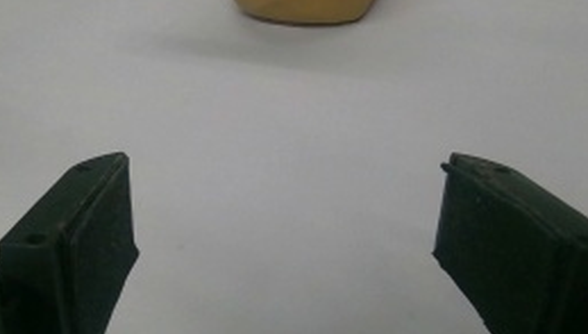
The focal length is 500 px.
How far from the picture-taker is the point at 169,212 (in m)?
0.179

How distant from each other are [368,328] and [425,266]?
0.086 feet

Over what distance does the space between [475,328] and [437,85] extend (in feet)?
0.335

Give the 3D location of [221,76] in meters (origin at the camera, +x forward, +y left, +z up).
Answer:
(0.230, 0.034, 0.043)

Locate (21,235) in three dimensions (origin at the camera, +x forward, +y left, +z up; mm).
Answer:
(67, 39, -10)

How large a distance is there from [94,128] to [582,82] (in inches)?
7.86

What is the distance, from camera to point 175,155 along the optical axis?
19.8cm

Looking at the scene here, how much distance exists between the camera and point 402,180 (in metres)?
0.174

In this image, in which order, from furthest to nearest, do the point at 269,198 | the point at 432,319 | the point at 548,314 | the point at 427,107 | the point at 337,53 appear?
the point at 337,53 → the point at 427,107 → the point at 269,198 → the point at 432,319 → the point at 548,314

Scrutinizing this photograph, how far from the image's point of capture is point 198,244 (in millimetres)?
167

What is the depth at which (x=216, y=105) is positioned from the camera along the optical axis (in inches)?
8.50

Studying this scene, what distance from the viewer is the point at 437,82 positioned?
206 mm

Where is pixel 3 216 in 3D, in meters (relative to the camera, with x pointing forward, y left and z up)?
(0.188, 0.118, -0.020)

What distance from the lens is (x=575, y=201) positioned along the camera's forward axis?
0.524ft

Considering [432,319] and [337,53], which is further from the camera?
[337,53]

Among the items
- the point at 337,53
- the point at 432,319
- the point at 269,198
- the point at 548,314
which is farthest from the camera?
the point at 337,53

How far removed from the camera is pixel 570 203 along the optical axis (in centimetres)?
15.9

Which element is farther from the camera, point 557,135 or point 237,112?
point 237,112

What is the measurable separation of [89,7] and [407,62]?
202 millimetres

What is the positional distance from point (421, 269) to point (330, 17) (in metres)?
0.133

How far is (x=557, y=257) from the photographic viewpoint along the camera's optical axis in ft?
0.245

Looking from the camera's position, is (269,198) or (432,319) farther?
(269,198)
